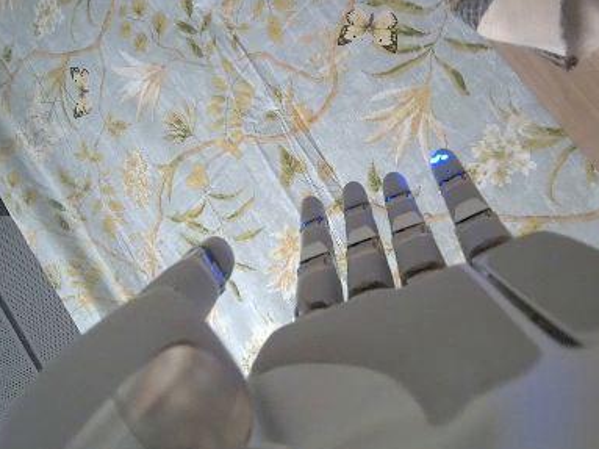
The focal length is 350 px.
1. From the camera, how far is the point at (x=545, y=176) in cm?
39.7 cm
2. From the camera, how far is the point at (x=5, y=335) in cm?
130.2 cm
3. From the camera, how far is the point at (x=229, y=229) in cm?
56.6 cm
4. From the camera, how far is the point at (x=100, y=252) in cm?
66.9 cm
5. From the camera, how far is the point at (x=376, y=7) in cm?
44.7 cm
6. From the camera, how far is the point at (x=13, y=11) in cm?
69.7 cm
